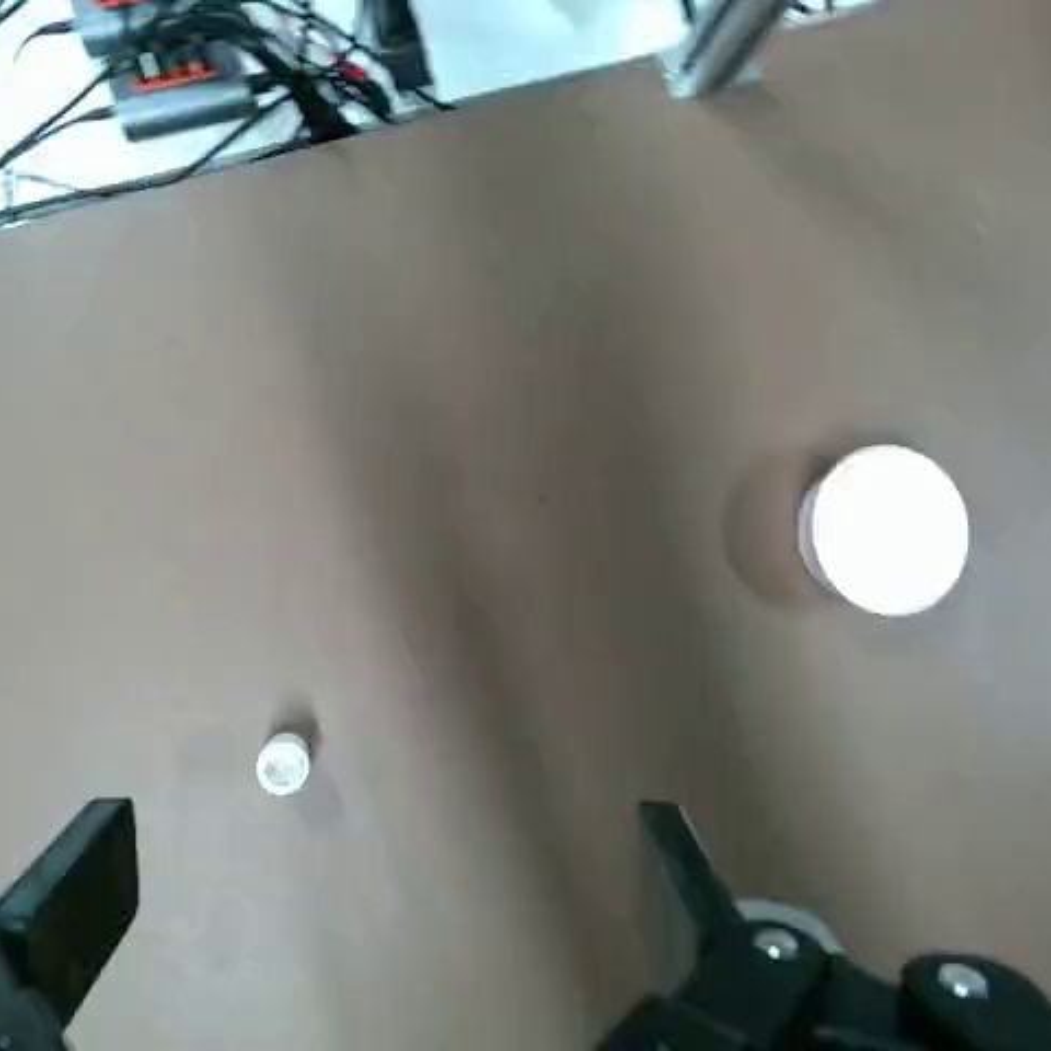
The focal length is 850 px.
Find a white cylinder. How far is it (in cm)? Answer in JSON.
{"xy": [885, 530], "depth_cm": 60.4}
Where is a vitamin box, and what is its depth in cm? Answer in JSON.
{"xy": [281, 763], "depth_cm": 54.9}
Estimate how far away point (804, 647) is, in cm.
63.5
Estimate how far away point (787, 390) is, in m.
0.65
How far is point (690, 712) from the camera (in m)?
0.62
